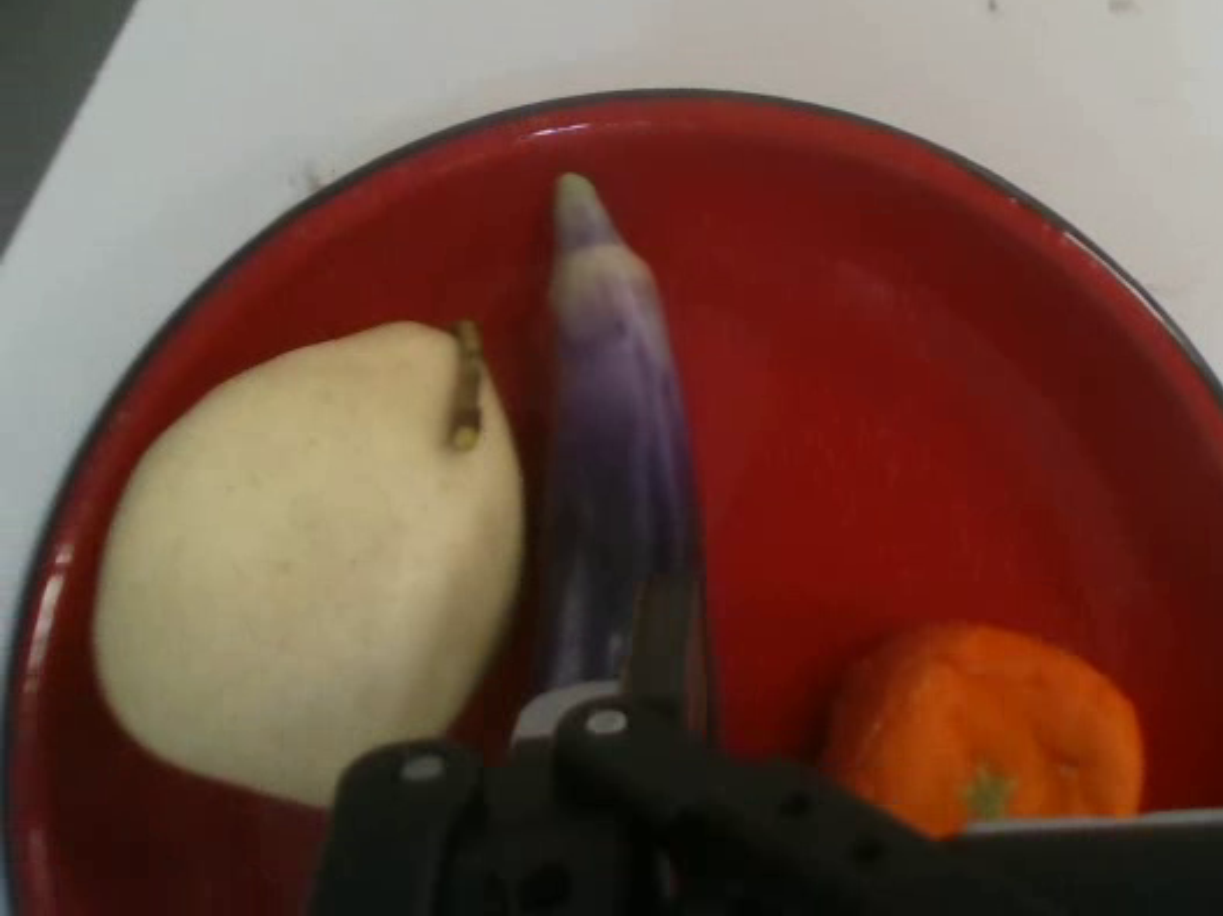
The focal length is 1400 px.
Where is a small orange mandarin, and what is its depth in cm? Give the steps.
Pixel: (991, 721)
Endpoints: (825, 744), (1135, 709)
Span in pixels = √((1135 − 825)² + (744 − 709)²) = 312 px
True span ≈ 5.6 cm
Distance from the camera = focal length × true span / span in pixels = 1400 × 5.6 / 312 = 25.1 cm
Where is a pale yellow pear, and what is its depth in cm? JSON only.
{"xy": [303, 559], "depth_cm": 23.6}
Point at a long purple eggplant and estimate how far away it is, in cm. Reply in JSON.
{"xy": [608, 454], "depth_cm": 26.7}
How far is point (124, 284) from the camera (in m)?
0.315
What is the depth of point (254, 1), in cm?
33.5
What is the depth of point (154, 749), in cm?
24.1
